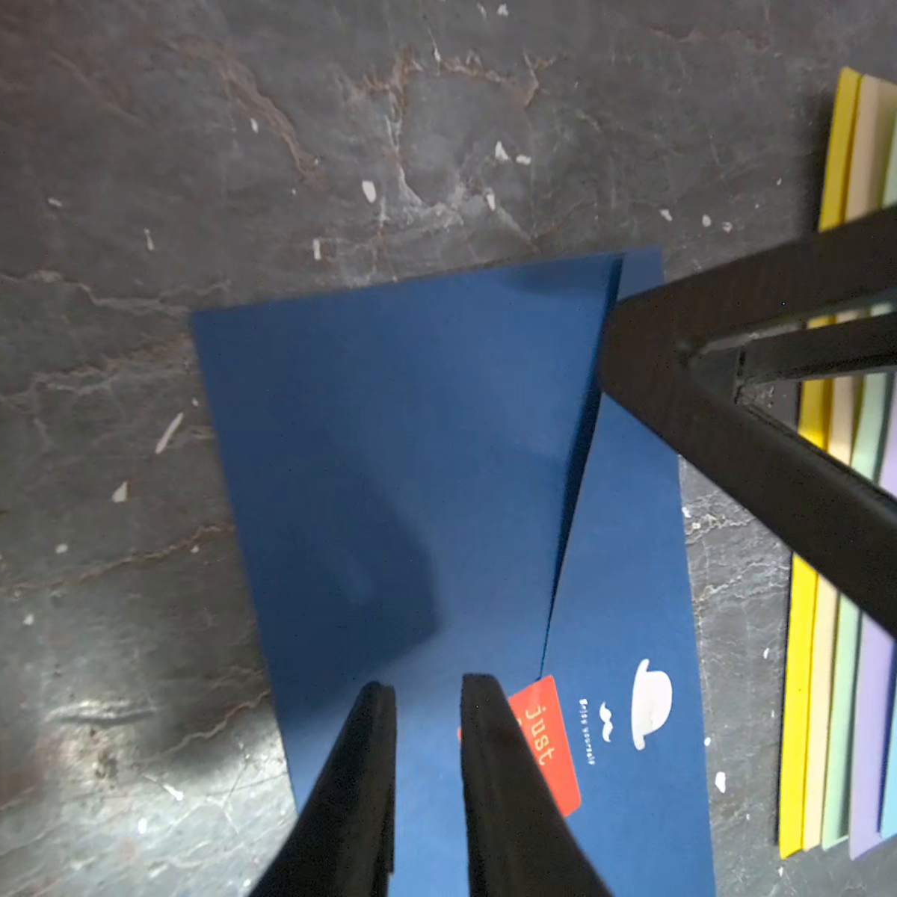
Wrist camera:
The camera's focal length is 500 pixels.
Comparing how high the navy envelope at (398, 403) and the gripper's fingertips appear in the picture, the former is higher.
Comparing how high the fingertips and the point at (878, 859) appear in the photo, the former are higher.
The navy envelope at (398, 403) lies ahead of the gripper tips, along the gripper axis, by 3.4 centimetres.
